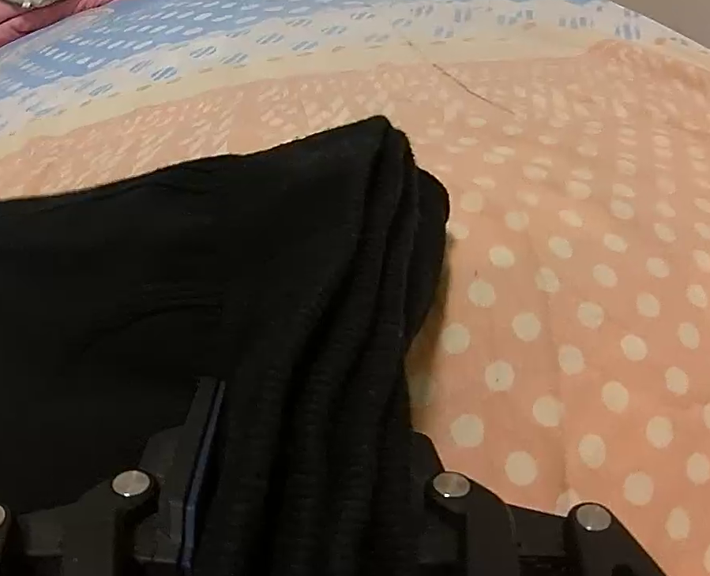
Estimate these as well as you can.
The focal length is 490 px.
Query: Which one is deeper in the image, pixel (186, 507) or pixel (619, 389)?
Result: Pixel (619, 389).
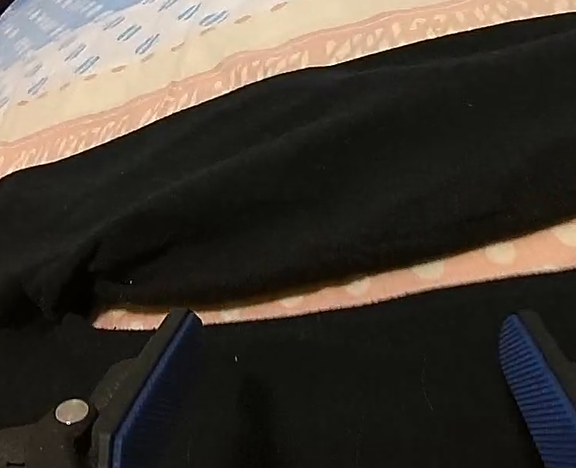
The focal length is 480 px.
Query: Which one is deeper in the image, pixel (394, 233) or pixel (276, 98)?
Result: Pixel (276, 98).
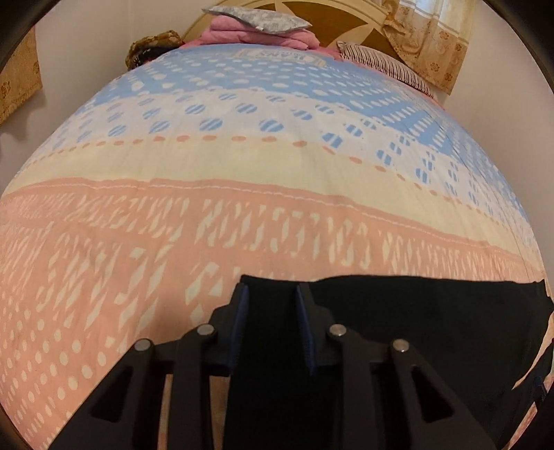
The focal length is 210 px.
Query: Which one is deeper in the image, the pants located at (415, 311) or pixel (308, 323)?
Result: The pants located at (415, 311).
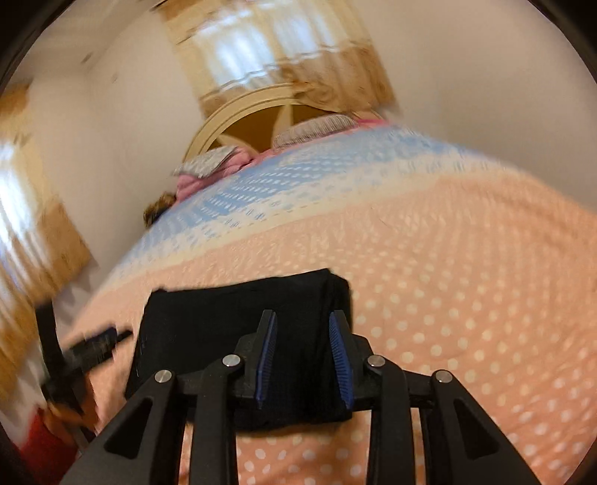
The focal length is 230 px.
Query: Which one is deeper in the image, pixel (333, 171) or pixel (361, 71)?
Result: Pixel (361, 71).
